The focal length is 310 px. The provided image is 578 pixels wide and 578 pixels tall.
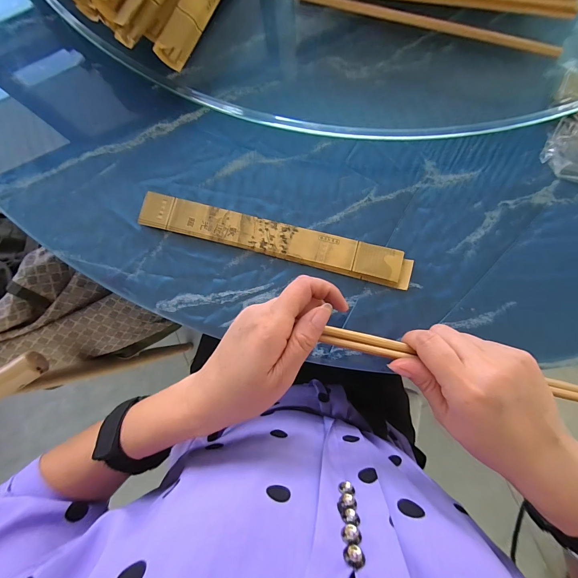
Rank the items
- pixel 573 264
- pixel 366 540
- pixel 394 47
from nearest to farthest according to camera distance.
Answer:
1. pixel 366 540
2. pixel 573 264
3. pixel 394 47

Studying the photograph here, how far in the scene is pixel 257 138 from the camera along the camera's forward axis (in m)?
0.327

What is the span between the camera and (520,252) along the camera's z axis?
302 millimetres

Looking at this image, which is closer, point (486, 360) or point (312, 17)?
point (486, 360)

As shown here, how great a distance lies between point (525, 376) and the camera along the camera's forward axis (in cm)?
19.8

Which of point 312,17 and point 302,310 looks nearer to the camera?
point 302,310

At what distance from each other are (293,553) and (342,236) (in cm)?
25.0

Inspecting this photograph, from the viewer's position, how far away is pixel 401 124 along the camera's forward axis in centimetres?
29.5

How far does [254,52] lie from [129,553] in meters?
0.446

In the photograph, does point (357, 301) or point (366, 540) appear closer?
point (366, 540)

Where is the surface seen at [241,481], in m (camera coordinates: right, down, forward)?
(-0.033, 0.132, 0.212)

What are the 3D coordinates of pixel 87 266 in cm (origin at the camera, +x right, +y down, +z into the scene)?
(-21.0, -2.4, 32.3)

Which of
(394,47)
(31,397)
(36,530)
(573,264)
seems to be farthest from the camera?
(31,397)

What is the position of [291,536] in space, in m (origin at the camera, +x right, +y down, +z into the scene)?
(0.001, 0.145, 0.183)

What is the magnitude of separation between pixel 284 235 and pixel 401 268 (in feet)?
0.388

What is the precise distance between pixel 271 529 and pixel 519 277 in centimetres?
30.0

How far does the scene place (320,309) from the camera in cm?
22.0

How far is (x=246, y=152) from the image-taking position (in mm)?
330

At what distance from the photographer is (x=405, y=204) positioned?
0.315m

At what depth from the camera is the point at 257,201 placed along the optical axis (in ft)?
1.068

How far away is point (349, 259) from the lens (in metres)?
0.302

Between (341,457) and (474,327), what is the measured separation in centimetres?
17.4

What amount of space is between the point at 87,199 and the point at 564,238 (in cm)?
48.0
